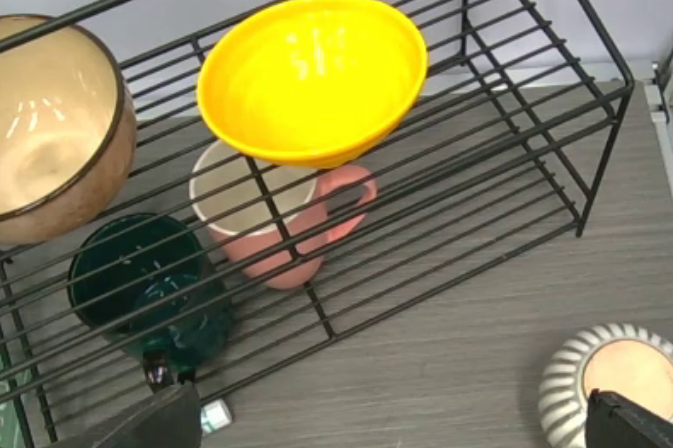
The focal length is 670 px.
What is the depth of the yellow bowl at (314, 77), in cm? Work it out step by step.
True size: about 12.4 cm
Edge pixels: (198, 81), (423, 81)
Size in the image = 423 - 198 = 225 px
Depth = focal length * true size / size in the image = 670 * 12.4 / 225 = 36.9 cm
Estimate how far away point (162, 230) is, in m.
0.445
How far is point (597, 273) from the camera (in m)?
0.516
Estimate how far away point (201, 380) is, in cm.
49.3
